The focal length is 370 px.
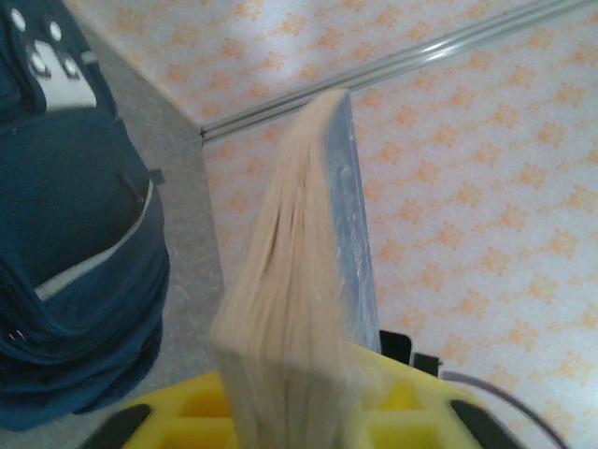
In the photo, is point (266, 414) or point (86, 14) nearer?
point (266, 414)

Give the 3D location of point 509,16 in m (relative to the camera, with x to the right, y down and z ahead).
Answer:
(0.454, -0.441, 0.768)

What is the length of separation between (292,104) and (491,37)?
45.7 centimetres

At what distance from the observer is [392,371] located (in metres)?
0.074

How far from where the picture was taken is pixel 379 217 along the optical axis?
31.03 inches

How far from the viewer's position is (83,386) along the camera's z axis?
0.953 feet

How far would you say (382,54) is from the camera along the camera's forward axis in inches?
32.41

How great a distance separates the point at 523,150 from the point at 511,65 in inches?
7.62

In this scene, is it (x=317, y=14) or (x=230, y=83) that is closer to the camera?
(x=317, y=14)

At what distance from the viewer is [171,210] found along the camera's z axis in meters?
0.631

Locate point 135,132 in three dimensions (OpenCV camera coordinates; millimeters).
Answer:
(-256, -150, 591)

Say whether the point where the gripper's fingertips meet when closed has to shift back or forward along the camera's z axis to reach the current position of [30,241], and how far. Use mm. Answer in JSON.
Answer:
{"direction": "forward", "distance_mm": 153}

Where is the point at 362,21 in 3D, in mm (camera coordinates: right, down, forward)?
(133, -400, 719)

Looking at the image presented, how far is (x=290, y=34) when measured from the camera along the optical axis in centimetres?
71.0

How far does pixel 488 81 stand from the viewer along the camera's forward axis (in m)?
0.783

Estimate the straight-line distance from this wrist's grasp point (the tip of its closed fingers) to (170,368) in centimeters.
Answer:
47.6

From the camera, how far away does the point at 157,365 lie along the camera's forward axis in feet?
1.573

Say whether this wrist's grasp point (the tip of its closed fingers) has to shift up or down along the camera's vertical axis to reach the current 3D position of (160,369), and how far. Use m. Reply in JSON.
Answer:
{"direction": "down", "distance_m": 0.156}

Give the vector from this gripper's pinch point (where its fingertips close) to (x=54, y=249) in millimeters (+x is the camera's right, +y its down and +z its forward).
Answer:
(-175, -17, 170)

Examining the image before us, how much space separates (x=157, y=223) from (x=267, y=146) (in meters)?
0.526

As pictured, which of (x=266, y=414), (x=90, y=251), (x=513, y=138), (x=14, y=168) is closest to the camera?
(x=266, y=414)

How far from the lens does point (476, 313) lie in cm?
69.8

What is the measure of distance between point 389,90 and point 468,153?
23.1 centimetres

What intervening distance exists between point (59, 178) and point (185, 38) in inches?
18.87

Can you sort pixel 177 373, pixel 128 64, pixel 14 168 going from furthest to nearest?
1. pixel 128 64
2. pixel 177 373
3. pixel 14 168

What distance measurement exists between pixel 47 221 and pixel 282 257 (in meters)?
0.265

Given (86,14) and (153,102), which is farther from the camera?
(153,102)
